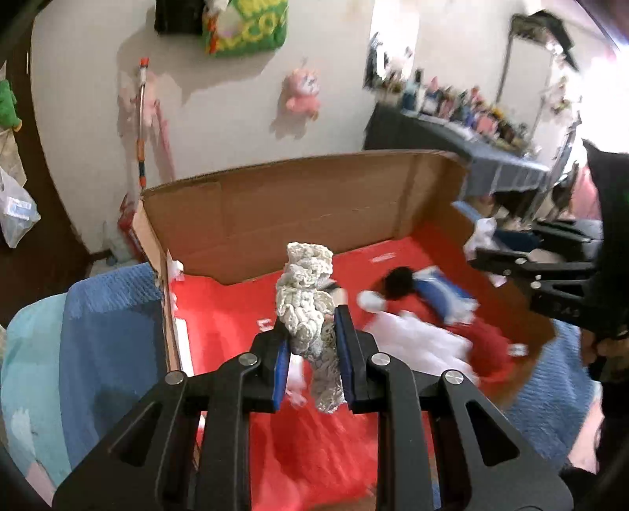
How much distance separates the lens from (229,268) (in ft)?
0.817

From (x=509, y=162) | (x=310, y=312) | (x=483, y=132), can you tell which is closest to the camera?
(x=310, y=312)

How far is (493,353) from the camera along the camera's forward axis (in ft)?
0.624

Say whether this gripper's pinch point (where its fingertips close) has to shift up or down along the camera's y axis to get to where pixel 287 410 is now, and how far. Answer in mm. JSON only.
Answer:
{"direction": "down", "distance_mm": 103}

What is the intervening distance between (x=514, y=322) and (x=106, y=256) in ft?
6.011

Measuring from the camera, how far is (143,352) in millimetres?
193

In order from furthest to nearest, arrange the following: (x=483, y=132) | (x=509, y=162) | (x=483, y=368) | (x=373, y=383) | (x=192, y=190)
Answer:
(x=483, y=132), (x=509, y=162), (x=483, y=368), (x=192, y=190), (x=373, y=383)

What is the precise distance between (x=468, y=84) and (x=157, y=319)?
200.5 centimetres

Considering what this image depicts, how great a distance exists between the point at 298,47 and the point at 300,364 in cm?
117.6

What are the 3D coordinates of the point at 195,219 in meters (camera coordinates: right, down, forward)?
(-0.101, -0.027, 0.192)

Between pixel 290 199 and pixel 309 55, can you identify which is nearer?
pixel 290 199

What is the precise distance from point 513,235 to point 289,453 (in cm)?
25.8

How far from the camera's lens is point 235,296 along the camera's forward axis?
0.255 m

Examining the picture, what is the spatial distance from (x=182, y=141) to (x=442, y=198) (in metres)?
1.097

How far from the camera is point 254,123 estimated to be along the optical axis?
101.2cm

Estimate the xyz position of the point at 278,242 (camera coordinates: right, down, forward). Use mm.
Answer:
(-35, -9, 255)

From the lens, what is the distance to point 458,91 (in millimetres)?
1066

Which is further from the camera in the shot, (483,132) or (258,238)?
(483,132)

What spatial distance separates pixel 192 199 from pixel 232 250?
7.2cm

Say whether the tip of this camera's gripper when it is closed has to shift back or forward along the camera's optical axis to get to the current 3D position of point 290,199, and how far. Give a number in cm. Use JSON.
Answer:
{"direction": "forward", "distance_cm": 9.1}

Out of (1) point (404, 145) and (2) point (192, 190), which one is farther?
(1) point (404, 145)

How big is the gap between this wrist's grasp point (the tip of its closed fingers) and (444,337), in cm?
11.3

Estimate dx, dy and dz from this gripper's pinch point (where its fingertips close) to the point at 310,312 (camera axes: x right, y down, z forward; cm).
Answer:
(0.0, -1.1, -3.8)

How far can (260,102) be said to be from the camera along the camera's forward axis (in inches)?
37.31

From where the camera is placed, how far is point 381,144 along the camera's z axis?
1166mm

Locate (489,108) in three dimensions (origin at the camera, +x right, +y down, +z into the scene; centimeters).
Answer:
(134.1, -108.2, 122.5)

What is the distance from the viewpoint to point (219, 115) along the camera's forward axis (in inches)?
36.33
